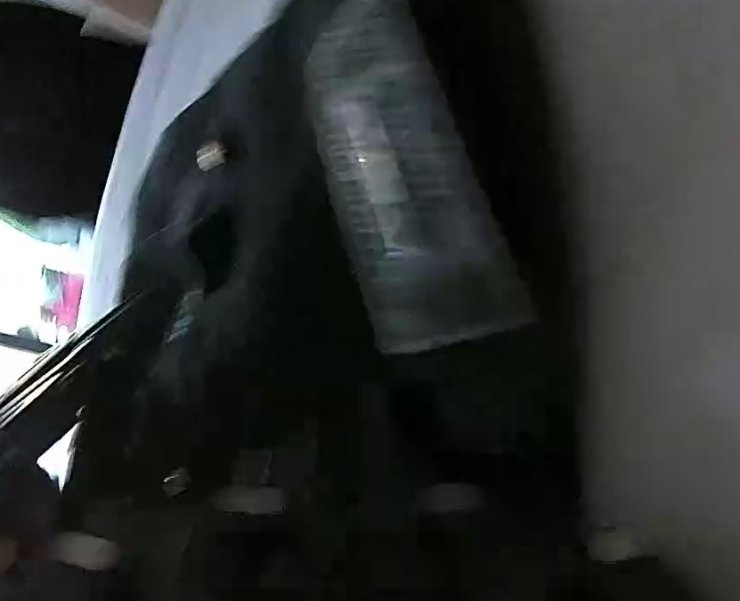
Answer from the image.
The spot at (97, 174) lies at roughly 1139 mm from the camera.
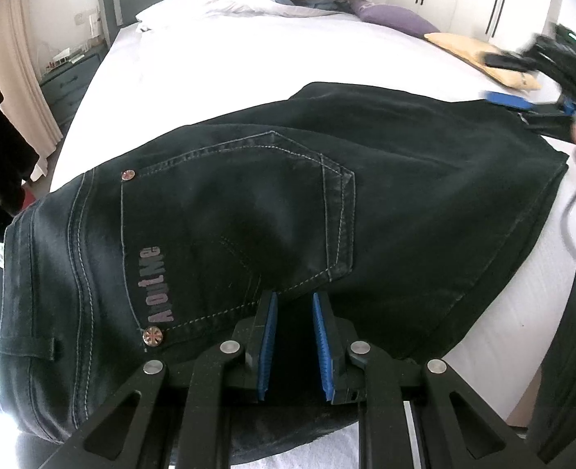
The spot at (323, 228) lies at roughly 135 mm from the camera.
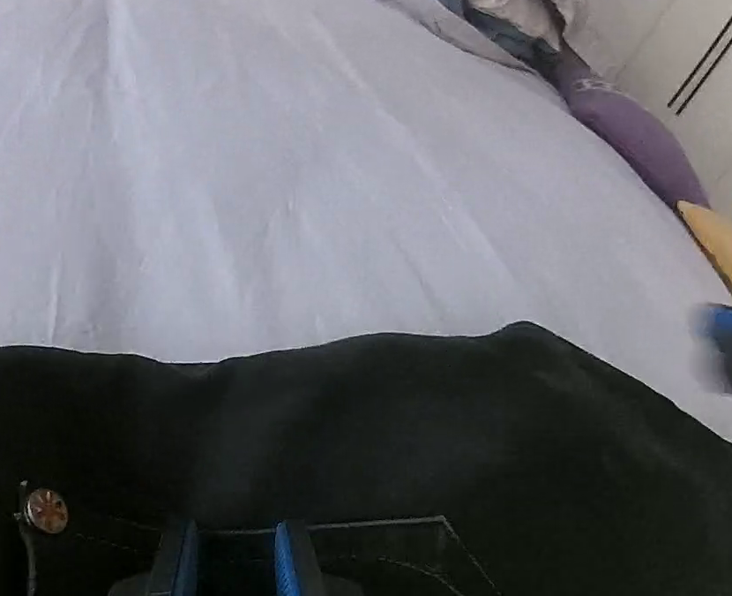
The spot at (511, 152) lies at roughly 631 mm from the camera.
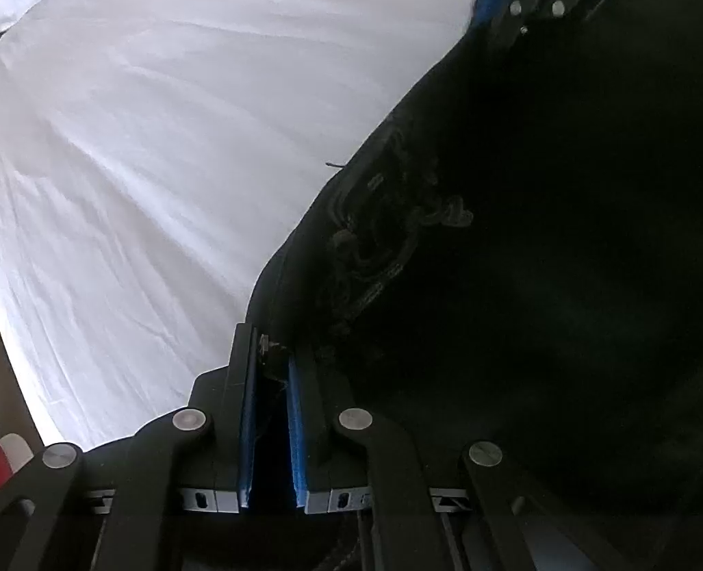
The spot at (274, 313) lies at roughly 120 mm from the camera.
